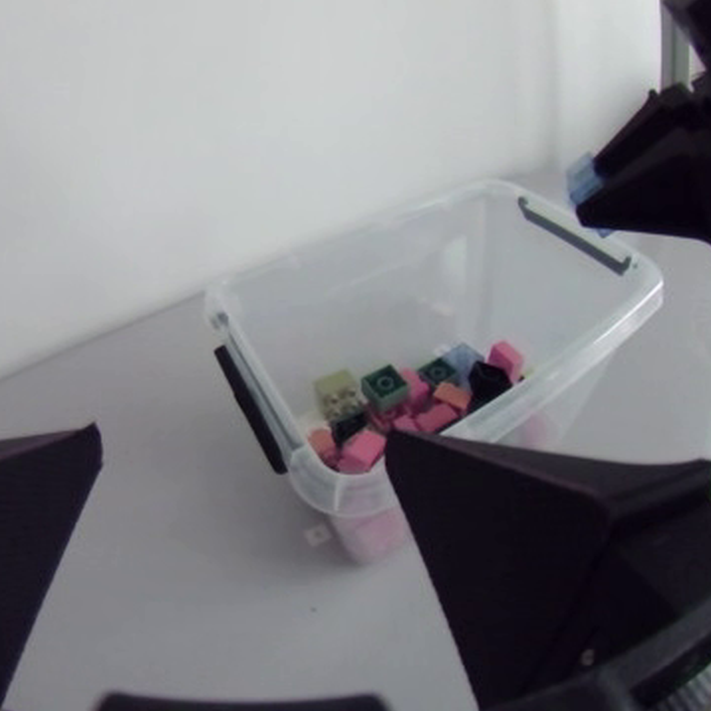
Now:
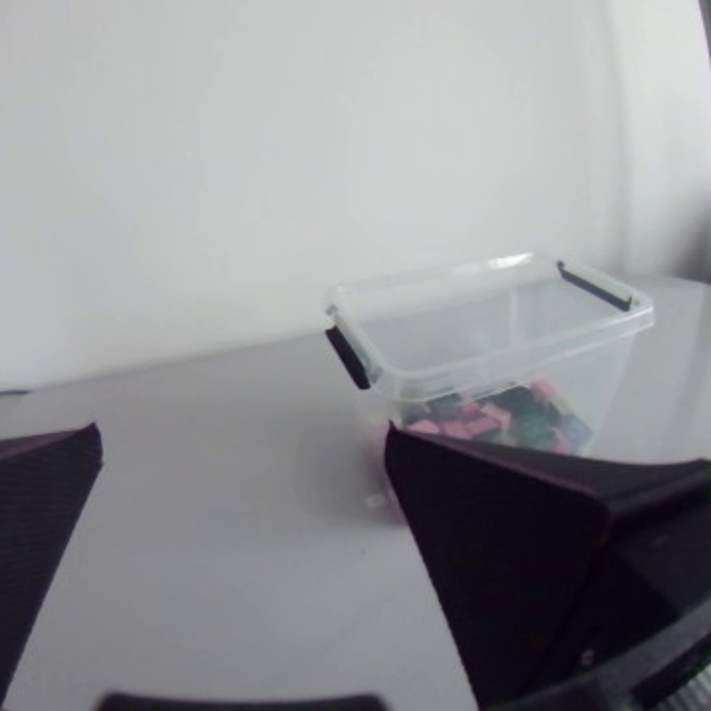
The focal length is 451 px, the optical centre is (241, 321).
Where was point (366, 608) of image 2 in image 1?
[327, 679]
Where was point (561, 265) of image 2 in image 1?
[522, 202]
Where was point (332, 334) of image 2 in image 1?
[222, 356]
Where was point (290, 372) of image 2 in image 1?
[187, 349]
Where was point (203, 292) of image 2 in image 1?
[67, 268]
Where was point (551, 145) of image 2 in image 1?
[472, 35]
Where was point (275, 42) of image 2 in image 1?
out of view
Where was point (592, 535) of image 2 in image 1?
on the gripper
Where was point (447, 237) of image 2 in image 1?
[356, 150]
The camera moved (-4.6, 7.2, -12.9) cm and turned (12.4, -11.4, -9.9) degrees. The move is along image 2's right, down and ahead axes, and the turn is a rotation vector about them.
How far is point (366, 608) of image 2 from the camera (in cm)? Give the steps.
Match in image 1: (327, 679)
Lens distortion: too large to triangulate
Depth ~ 28.9 cm
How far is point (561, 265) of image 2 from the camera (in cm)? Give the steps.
Match in image 1: (522, 202)
Lens distortion: too large to triangulate
Depth ~ 40.3 cm
